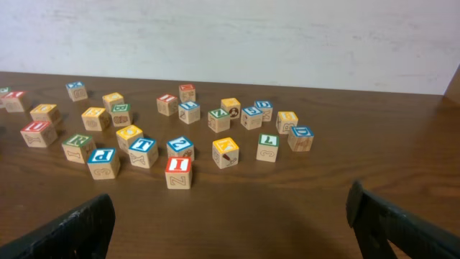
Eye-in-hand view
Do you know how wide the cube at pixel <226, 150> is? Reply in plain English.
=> The cube at pixel <226, 150> measures 4.0 centimeters across.
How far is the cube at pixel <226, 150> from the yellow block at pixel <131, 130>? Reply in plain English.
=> The Euclidean distance from the cube at pixel <226, 150> to the yellow block at pixel <131, 130> measures 15.0 centimeters.
